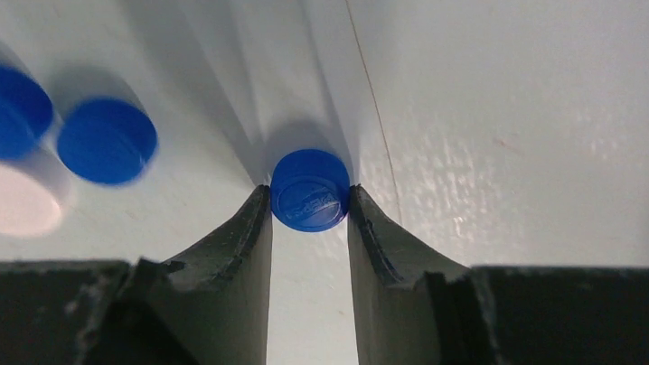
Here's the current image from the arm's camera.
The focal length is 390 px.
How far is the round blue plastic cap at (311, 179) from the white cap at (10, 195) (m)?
0.110 m.
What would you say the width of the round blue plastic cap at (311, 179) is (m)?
0.027 m.
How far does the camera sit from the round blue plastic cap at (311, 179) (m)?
0.134 m.
